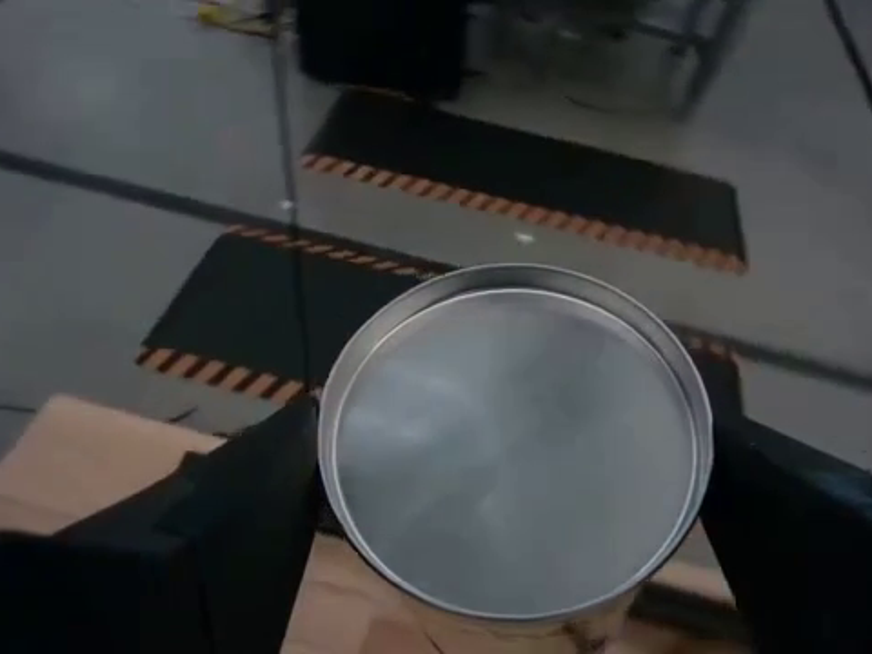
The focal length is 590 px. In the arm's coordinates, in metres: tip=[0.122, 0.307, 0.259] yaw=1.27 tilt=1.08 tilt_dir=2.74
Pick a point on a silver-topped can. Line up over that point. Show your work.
Silver-topped can: at (513, 445)
Spot straight below the gripper: (518, 435)
Offset right in the picture ≈ -0.002 m
Offset up in the picture ≈ -0.006 m
Picture right, in the arm's axes = (cos(yaw), sin(yaw)) = (cos(1.27), sin(1.27)) = (0.296, 0.955)
Picture up, in the arm's axes = (-sin(yaw), cos(yaw)) = (-0.955, 0.296)
Move = offset right · picture right + offset up · picture up = -0.002 · (0.296, 0.955) + (-0.006) · (-0.955, 0.296) = (0.005, -0.004) m
Goal = tip + move = (0.122, 0.307) + (0.005, -0.004) = (0.127, 0.303) m
Length of the move = √(0.005² + (-0.004)²) = 0.006 m
Lined up already (within 0.02 m)? 0.006 < 0.02, so yes
